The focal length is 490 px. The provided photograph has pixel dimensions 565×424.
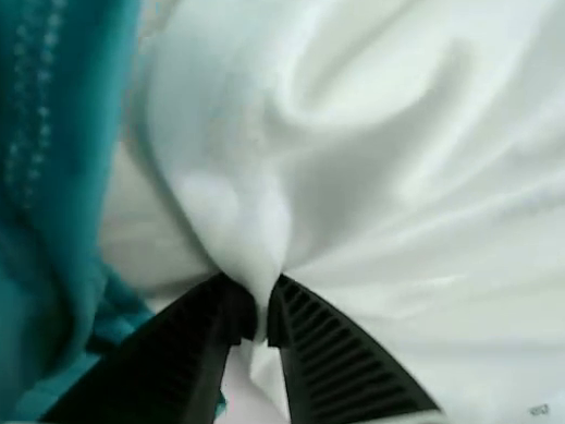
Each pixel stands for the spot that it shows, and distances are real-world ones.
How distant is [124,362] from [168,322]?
0.017 meters

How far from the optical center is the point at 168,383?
0.352ft

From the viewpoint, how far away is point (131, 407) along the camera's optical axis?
0.100m

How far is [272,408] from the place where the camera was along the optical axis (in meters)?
0.163

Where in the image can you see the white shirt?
(364, 135)

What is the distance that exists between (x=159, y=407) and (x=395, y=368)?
0.170 feet

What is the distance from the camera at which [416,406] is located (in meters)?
0.101

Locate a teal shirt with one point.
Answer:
(28, 191)

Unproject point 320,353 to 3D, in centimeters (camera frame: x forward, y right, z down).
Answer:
(11.7, 0.9, 3.4)

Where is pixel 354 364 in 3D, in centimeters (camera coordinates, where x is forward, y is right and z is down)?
(11.3, 1.6, 3.5)

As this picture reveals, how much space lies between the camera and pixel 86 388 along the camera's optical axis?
0.104 metres

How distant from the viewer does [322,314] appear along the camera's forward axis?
13.2cm

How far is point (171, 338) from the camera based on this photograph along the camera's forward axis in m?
0.121

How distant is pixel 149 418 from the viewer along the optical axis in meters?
0.098
